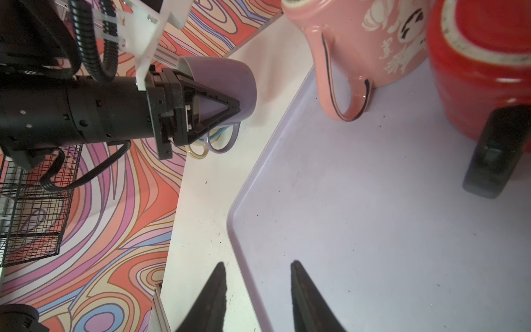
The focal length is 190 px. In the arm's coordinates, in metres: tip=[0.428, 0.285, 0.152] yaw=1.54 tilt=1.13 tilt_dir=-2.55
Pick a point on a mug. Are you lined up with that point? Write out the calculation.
Mug: pixel (369, 35)
Going straight down, the gripper lands at: (362, 255)
Gap right in the image ~ 0.063 m
Gap up in the image ~ 0.140 m
Image right, in the arm's axes = (cos(yaw), sin(yaw)) = (cos(1.54), sin(1.54)) = (0.031, 1.000)
Image up, in the arm's axes = (-sin(yaw), cos(yaw)) = (-1.000, 0.031)
Move = gap right * image right + gap up * image up = 0.063 * (0.031, 1.000) + 0.140 * (-1.000, 0.031) = (-0.138, 0.067) m
Goal = tip + move = (0.428, 0.285) + (-0.138, 0.067) = (0.290, 0.352) m
Length of the move = sqrt((-0.138)**2 + 0.067**2) = 0.153 m
Lined up (within 0.02 m)? 0.153 >= 0.02, so no
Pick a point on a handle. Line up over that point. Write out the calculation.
Handle: pixel (321, 39)
Going straight down, the gripper lands at: (362, 255)
Gap right in the image ~ 0.039 m (measured parallel to the ground, though from here the point appears left of the landing spot)
Gap up in the image ~ 0.142 m
Image right, in the arm's axes = (cos(yaw), sin(yaw)) = (cos(1.54), sin(1.54)) = (0.031, 1.000)
Image up, in the arm's axes = (-sin(yaw), cos(yaw)) = (-1.000, 0.031)
Move = gap right * image right + gap up * image up = 0.039 * (0.031, 1.000) + 0.142 * (-1.000, 0.031) = (-0.141, 0.043) m
Goal = tip + move = (0.428, 0.285) + (-0.141, 0.043) = (0.287, 0.328) m
Length of the move = sqrt((-0.141)**2 + 0.043**2) = 0.147 m
Lined up to begin with (within 0.02 m)? 0.147 >= 0.02, so no
